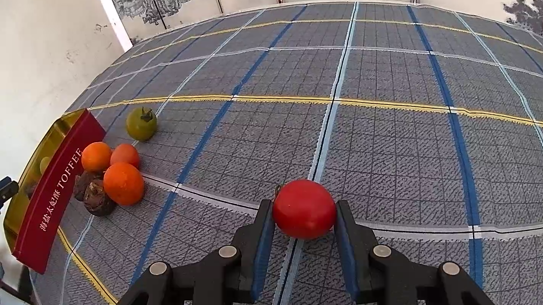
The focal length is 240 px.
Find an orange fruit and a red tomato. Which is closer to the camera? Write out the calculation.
Orange fruit: pixel (124, 183), depth ≈ 14.5 cm
Red tomato: pixel (304, 212), depth ≈ 10.4 cm
Comparison: 10.4 < 14.5
Answer: red tomato
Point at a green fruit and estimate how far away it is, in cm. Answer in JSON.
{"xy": [140, 124], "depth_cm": 19.8}
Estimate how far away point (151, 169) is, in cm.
18.3
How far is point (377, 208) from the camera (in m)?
0.131
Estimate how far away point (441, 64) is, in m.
0.220
